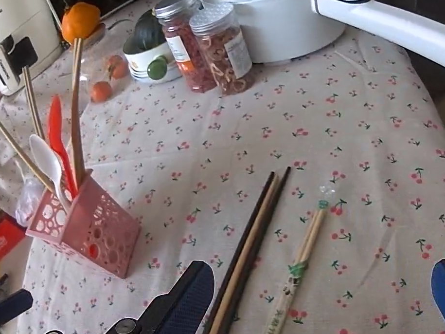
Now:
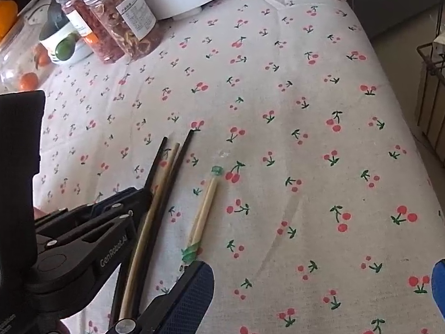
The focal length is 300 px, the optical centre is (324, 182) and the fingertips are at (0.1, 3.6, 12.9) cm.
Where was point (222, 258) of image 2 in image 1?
[327, 274]
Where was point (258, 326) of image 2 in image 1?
[356, 328]
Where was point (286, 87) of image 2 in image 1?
[377, 144]
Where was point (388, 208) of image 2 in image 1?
out of view
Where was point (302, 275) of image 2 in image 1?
[395, 289]
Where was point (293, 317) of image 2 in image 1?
[385, 321]
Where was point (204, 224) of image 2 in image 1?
[312, 246]
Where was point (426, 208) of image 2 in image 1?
out of view
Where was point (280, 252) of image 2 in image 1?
[377, 271]
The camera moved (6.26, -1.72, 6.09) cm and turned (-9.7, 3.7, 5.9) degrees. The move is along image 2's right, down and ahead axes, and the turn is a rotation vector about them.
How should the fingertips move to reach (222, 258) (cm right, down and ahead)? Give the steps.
Same point in image 1: (327, 274)
Lens distortion: too large to triangulate
Estimated depth: about 19.4 cm
Right of the camera: about -7.1 cm
Down from the camera: about 5.2 cm
Offset = (right, down, depth) - fingertips = (-7.1, 5.2, 19.4) - (0.1, 3.6, 12.9) = (-7.2, 1.6, 6.5) cm
Would the fingertips close on that exact spot? no
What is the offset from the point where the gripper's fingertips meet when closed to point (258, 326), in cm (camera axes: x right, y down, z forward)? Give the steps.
Same point in image 1: (356, 328)
Lens distortion: too large to triangulate
Estimated depth: about 17.2 cm
Right of the camera: about -4.2 cm
Down from the camera: about 9.2 cm
Offset = (right, down, depth) - fingertips = (-4.2, 9.2, 17.2) - (0.1, 3.6, 12.9) = (-4.3, 5.6, 4.3) cm
Would the fingertips close on that exact spot? no
